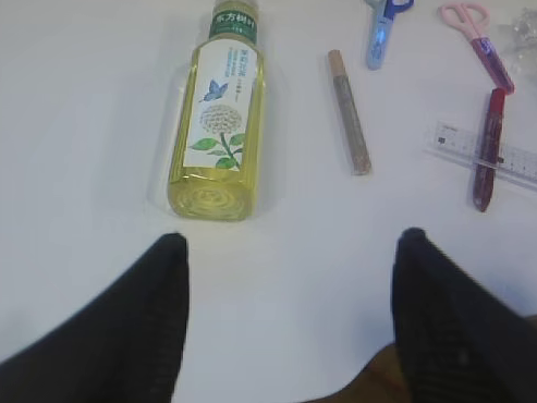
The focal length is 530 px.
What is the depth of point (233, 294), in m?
0.362
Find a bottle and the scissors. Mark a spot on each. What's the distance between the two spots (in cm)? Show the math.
Bottle: at (211, 184), depth ≈ 34.7 cm
Scissors: at (386, 9), depth ≈ 54.2 cm
Offset in the image plane ≈ 21.8 cm
Depth offset = 54.2 - 34.7 = 19.5 cm
Straight-line distance = √(offset in the image plane² + depth offset²) = √(21.8² + 19.5²) = 29.2 cm
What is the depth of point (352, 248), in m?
0.392
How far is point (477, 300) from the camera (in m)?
0.088
